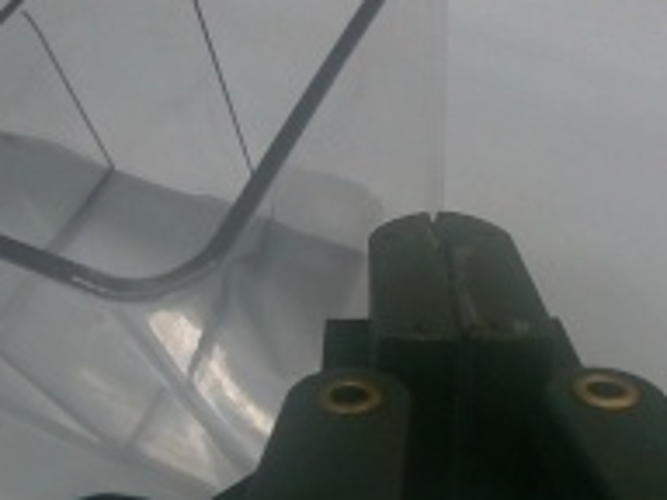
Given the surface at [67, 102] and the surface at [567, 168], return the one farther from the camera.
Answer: the surface at [67, 102]
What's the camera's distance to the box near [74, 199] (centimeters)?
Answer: 18.5cm
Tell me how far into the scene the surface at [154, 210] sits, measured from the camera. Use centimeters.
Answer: 17.9cm
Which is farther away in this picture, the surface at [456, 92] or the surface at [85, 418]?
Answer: the surface at [456, 92]
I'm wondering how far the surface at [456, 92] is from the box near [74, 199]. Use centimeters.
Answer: 9.6cm
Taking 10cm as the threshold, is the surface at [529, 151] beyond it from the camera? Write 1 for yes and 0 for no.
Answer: 1
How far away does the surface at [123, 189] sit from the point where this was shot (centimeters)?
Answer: 18.5cm
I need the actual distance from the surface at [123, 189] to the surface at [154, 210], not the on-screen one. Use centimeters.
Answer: 1.1cm
